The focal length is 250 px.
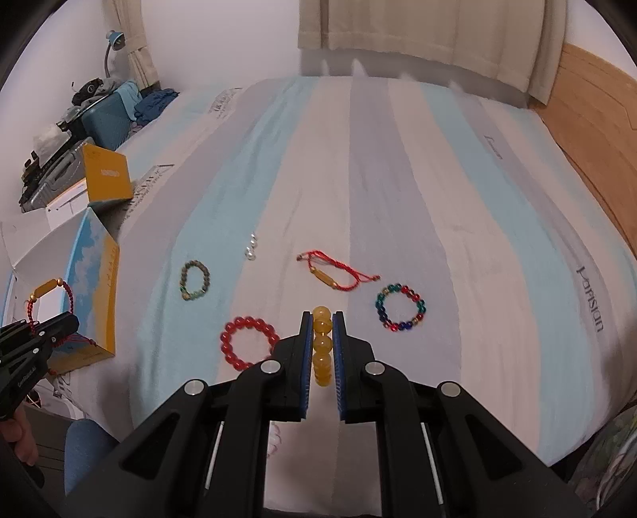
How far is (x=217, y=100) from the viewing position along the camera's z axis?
80.3 centimetres

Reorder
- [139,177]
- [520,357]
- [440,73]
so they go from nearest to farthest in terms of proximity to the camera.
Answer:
[520,357] → [139,177] → [440,73]

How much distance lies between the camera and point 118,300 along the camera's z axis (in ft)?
0.97

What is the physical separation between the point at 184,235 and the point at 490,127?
3.396ft

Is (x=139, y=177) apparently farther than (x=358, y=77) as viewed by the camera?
No

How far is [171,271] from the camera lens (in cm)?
33.1

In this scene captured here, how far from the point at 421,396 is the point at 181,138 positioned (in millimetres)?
914

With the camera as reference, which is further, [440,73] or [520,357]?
[440,73]

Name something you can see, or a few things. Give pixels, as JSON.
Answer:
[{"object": "yellow bead bracelet", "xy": [323, 351]}, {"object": "wooden headboard", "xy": [597, 120]}, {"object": "box", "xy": [96, 287]}, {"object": "red bead bracelet", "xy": [249, 341]}, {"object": "red cord bracelet", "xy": [335, 275]}]

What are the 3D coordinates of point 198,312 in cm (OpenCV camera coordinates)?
(-17.0, 7.0, 29.3)

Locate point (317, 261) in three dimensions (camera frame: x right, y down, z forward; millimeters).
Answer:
(-10, 2, 337)

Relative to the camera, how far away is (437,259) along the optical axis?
13.41 inches

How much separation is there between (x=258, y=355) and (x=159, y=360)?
5.62 inches

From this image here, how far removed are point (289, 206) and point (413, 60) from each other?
3.406 feet

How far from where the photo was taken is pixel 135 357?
24.7 cm

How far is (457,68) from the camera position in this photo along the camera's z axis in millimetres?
782

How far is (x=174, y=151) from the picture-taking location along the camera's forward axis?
0.60 metres

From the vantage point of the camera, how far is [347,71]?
900 millimetres
